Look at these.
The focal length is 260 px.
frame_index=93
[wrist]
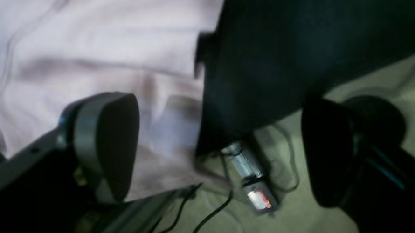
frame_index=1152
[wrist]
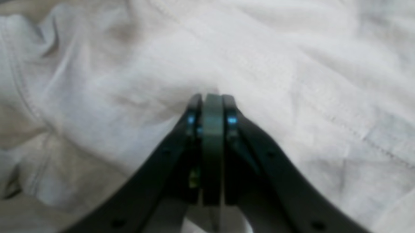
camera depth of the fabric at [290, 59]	4.6 inches
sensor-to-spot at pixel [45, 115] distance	4.7 inches
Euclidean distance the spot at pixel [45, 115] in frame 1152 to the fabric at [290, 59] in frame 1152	4.5 inches
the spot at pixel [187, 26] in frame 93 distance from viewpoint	4.5 inches
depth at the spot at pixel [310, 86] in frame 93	4.2 inches
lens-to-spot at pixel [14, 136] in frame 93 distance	7.1 inches
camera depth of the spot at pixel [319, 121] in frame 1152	4.6 inches
